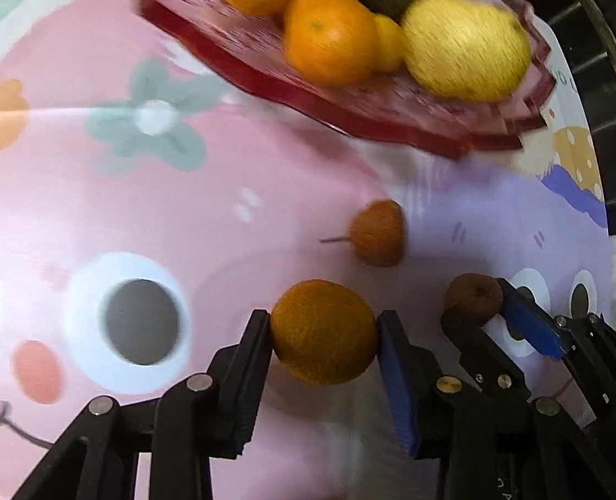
Which is closest to the camera between the surface at (546, 245) and the pink fruit plate @ (266, 45)?
pink fruit plate @ (266, 45)
Range to the stem @ (335, 239)? [cm]
17.4
Please determine how far apart the surface at (97, 191) and the pink fruit plate @ (266, 45) are. [cm]
11.5
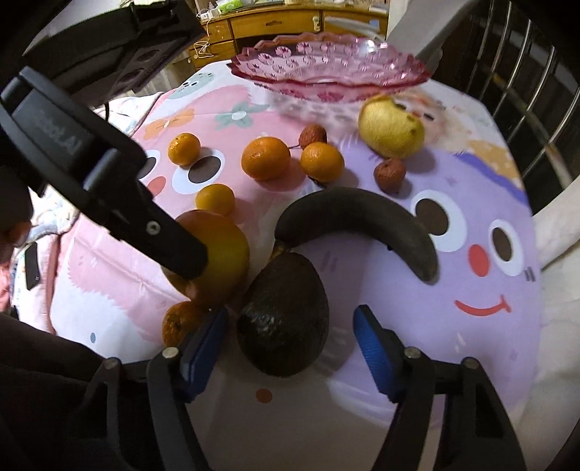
Which is closest to the camera between the avocado @ (285, 313) and the surface at (209, 173)?
avocado @ (285, 313)
Range to the cloth @ (416, 286)? [cm]
15.8
Please determine how far apart the cloth @ (416, 286) and the avocado @ (285, 313) are. [cm]
11.4
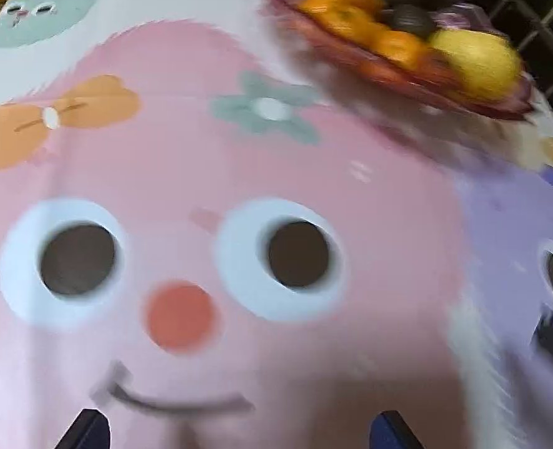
Which is closest to the camera between the yellow pear @ (478, 60) and the surface at (54, 153)?
surface at (54, 153)
Range to the surface at (425, 85)? [cm]
19.7
Please determine how far apart the surface at (425, 85) and the surface at (327, 165) are. [cm]
7.9
